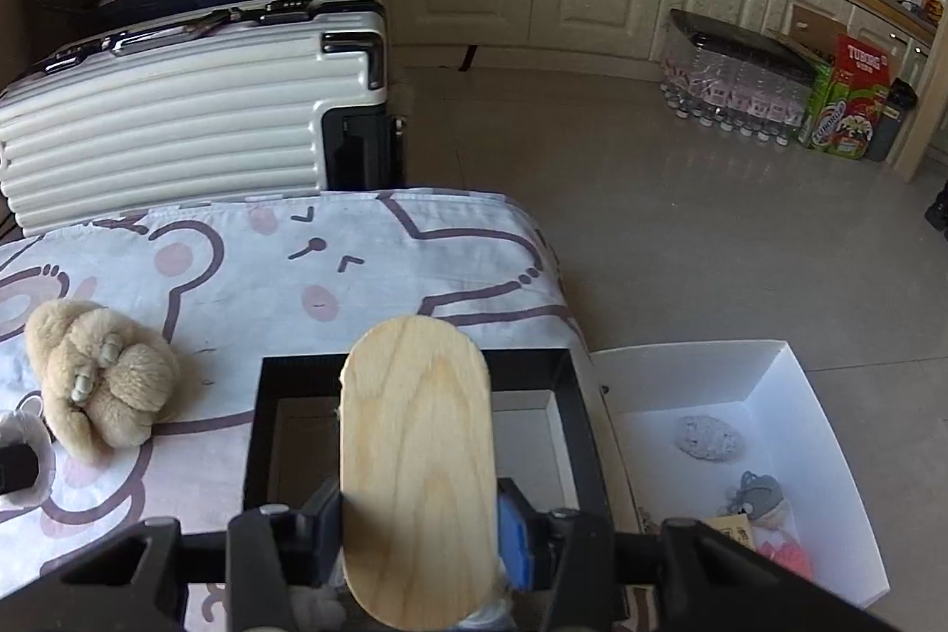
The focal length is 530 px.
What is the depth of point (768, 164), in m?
1.01
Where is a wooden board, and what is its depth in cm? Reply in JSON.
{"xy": [419, 469], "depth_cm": 12.5}
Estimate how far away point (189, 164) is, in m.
0.50
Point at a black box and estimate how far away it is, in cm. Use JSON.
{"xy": [577, 405], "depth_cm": 31.2}
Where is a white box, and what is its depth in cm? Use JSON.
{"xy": [793, 434], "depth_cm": 48.3}
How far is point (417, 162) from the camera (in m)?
0.91
